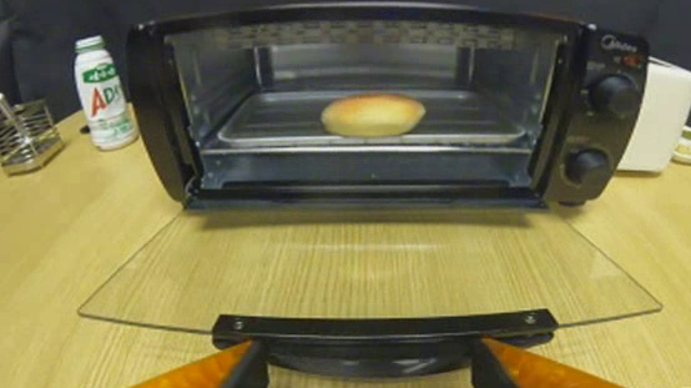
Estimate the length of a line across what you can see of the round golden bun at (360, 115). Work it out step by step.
Real span ≈ 7.5 cm
Edges: (322, 115), (423, 115)
Apparent span = 423 - 322 = 101 px
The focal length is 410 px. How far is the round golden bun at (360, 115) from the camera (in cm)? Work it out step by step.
Distance from the camera = focal length × real span / apparent span = 410 × 7.5 / 101 = 30.4 cm
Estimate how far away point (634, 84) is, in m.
0.228
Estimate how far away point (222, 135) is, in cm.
29.3
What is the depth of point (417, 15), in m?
0.224
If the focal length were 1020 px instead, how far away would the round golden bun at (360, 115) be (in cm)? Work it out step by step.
Distance from the camera = focal length × real span / apparent span = 1020 × 7.5 / 101 = 75.7 cm
